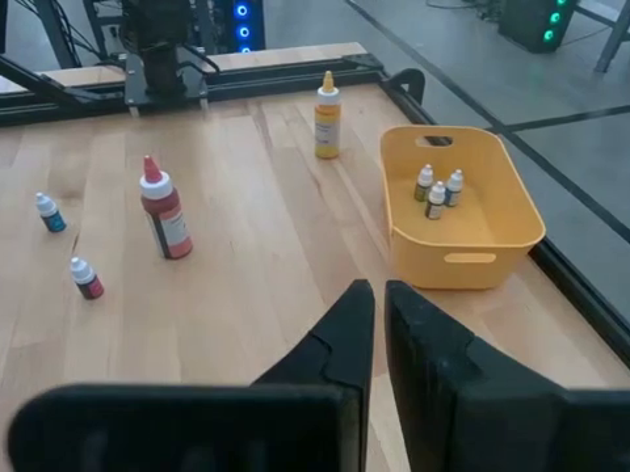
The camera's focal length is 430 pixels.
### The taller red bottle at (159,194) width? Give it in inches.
1.2 inches

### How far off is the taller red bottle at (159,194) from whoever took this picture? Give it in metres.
0.402 metres

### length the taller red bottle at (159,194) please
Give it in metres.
0.112 metres

